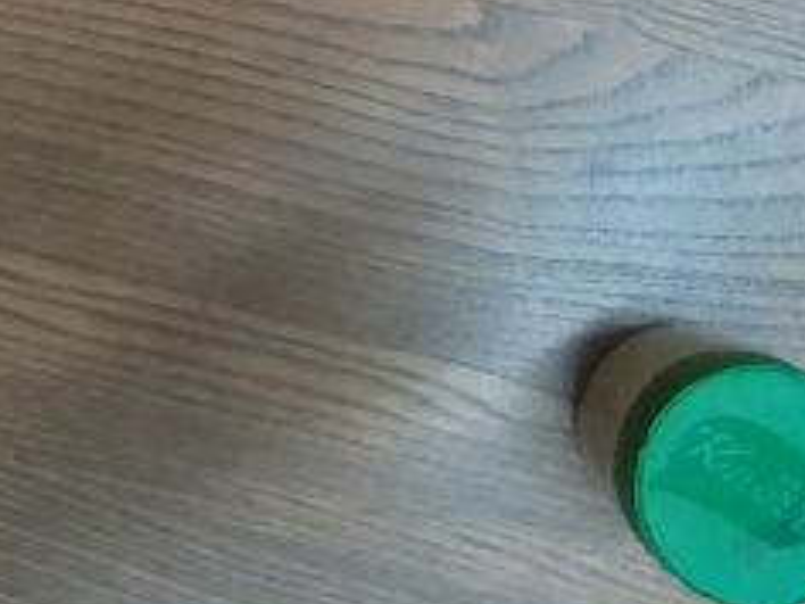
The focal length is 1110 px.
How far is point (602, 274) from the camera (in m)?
0.378
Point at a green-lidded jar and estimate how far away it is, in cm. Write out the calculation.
Location: (731, 455)
Edges: (673, 572), (780, 358)
Size in pixels = √((780 - 673)² + (572 - 358)²) = 239 px
Physical size ≈ 6.3 cm
Depth = focal length · physical size / size in pixels = 1110 · 6.3 / 239 = 29.3 cm
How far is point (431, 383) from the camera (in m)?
0.378
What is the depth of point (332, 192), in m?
0.382
